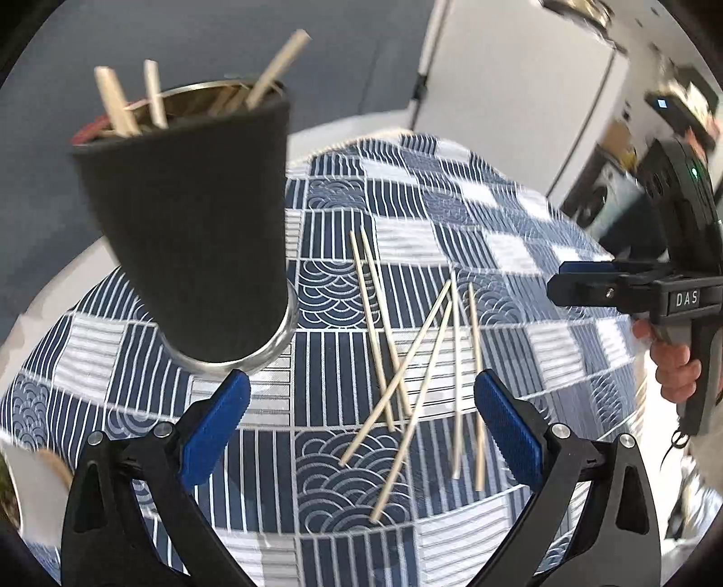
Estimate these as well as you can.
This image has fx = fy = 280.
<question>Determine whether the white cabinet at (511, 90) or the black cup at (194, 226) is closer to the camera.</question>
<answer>Closer: the black cup</answer>
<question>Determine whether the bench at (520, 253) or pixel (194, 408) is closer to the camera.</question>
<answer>Closer: pixel (194, 408)</answer>
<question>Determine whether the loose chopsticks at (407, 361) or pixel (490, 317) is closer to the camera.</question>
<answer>Closer: the loose chopsticks at (407, 361)</answer>
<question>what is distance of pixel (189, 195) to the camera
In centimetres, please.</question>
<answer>About 7.6 centimetres.</answer>
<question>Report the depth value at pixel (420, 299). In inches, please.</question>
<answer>About 9.5 inches.</answer>
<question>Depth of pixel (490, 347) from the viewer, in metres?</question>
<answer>0.225 metres.</answer>
